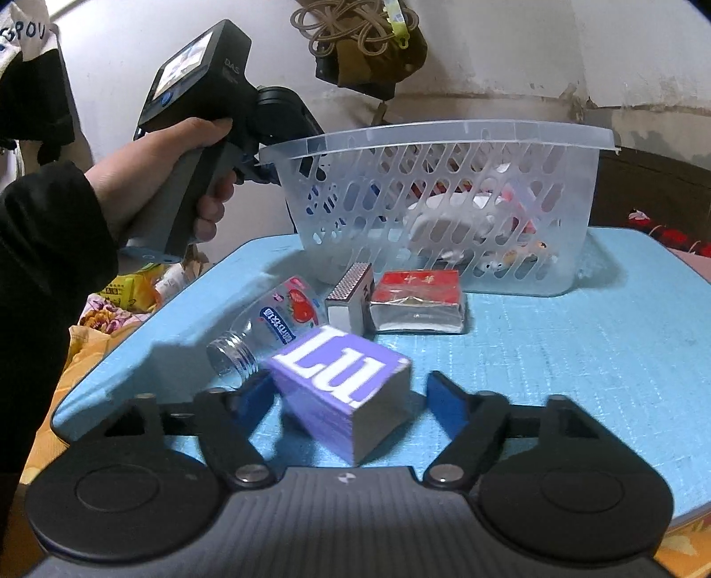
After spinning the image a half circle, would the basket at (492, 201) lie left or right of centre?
left
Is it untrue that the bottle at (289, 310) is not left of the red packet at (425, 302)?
yes
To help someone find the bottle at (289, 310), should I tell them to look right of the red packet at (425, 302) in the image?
no
